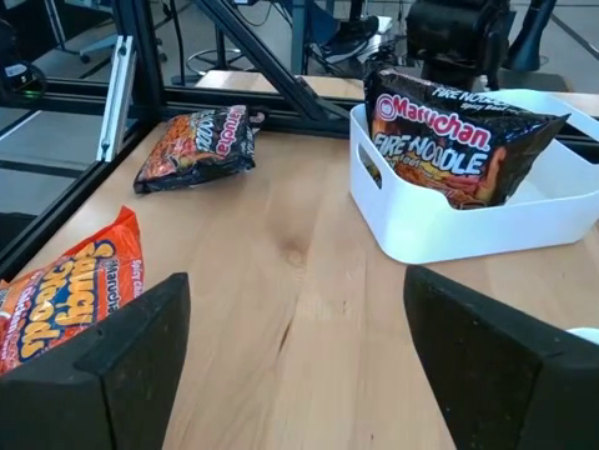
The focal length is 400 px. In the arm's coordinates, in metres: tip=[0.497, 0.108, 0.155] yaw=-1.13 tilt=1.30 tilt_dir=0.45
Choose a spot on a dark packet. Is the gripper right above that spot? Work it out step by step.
Dark packet: pixel (462, 148)
Where the gripper would land: below the picture
Error right in the picture: about 0.137 m
Error up in the picture: about 0.187 m
Picture right, in the arm's axes = (cos(yaw), sin(yaw)) = (cos(-1.13), sin(-1.13)) = (0.427, -0.904)
Picture up, in the arm's axes = (-sin(yaw), cos(yaw)) = (0.904, 0.427)
Move = error right * picture right + error up * picture up = 0.137 * (0.427, -0.904) + 0.187 * (0.904, 0.427) = (0.228, -0.044) m
Target = tip + move = (0.497, 0.108) + (0.228, -0.044) = (0.725, 0.064) m
Distance to move = sqrt(0.228^2 + (-0.044)^2) = 0.232 m
Lined up (within 0.02 m)? 0.232 >= 0.02, so no
